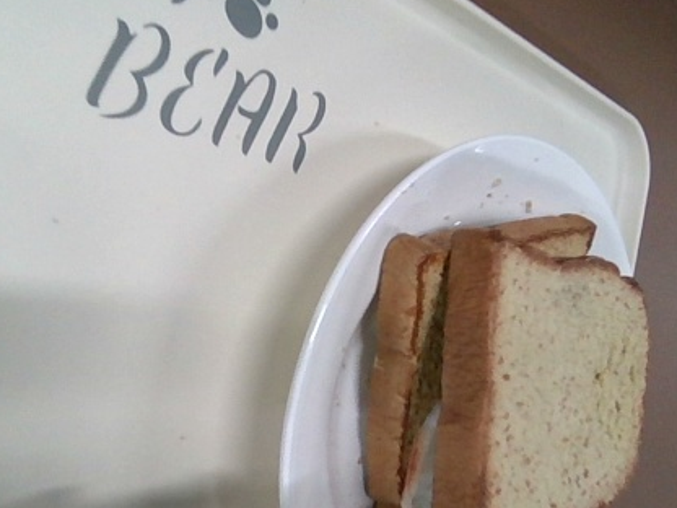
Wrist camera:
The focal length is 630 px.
Camera distance of the point at (256,440)? Round it. Reply in plain English. -> Depth: 22 centimetres.
what depth is the point at (83,119) at
Round it. Reply in plain English. -> I'd estimate 18 centimetres.
Work out whether the point at (663,388) or the point at (192,373) is the more distant one. Reply in plain English. -> The point at (663,388) is the farther one.
What is the direct line distance between the point at (117,287) and the point at (83,119)? Round it. Reply in plain English. -> Approximately 5 centimetres.
The point at (505,406) or the point at (39,46), which one's closer? Reply in plain English. -> Going with the point at (39,46).
If I'm looking through this camera, how far away is the point at (117,287)? Round it. Reply in plain English. -> 18 centimetres from the camera.
